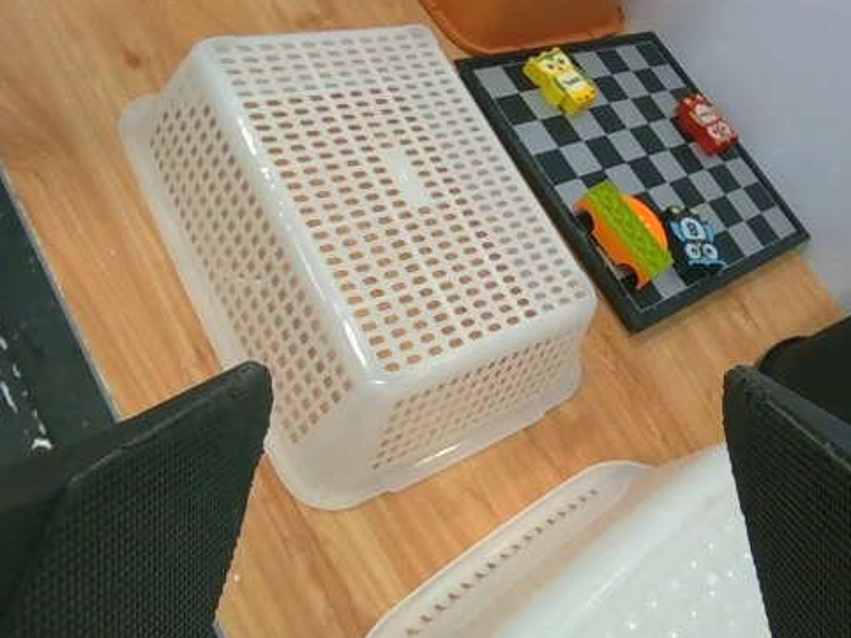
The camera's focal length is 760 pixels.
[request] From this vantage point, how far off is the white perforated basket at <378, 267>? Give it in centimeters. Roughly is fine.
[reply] 48
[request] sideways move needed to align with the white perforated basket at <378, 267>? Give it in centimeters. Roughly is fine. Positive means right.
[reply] -9
